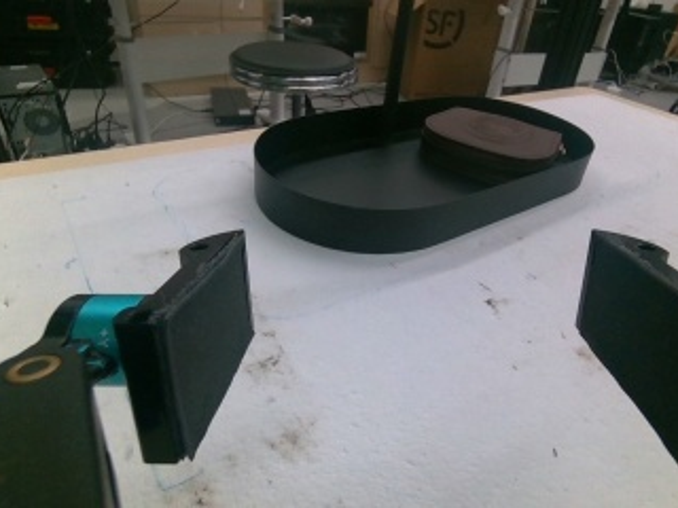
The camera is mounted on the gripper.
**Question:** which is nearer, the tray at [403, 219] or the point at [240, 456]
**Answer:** It's the point at [240, 456].

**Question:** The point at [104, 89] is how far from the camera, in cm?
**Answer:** The camera is 236.2 cm from the point at [104, 89].

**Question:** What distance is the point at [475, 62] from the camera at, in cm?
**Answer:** The camera is 253.1 cm from the point at [475, 62].

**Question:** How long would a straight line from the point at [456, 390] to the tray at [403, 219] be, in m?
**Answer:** Approximately 0.104 m.

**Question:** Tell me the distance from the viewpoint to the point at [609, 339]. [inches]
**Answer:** 3.6 in.

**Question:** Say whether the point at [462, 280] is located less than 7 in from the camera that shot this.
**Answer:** No

